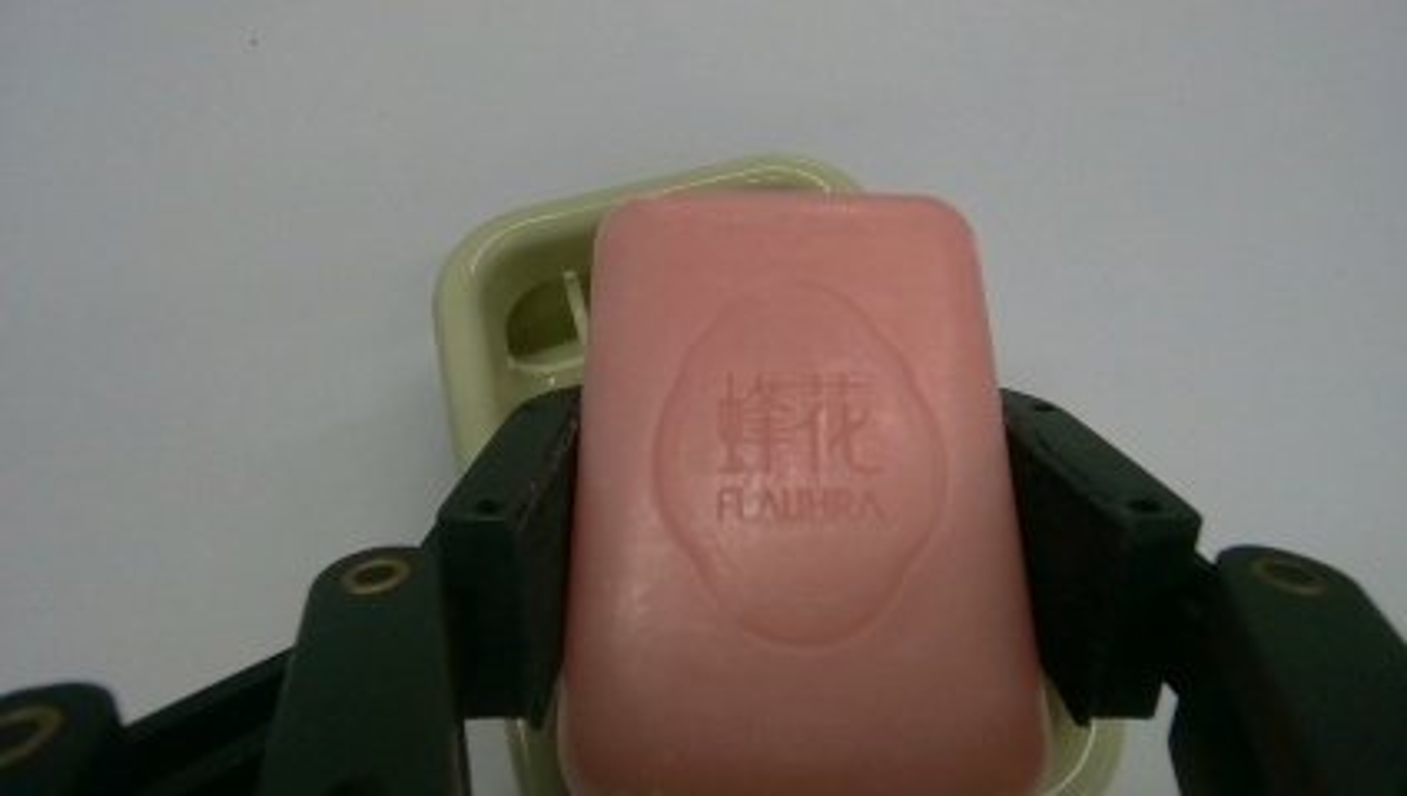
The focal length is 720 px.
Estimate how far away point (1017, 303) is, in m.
0.167
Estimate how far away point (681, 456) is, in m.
0.080
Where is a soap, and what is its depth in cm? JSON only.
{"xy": [798, 658], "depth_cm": 7.3}
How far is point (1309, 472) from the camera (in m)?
0.150
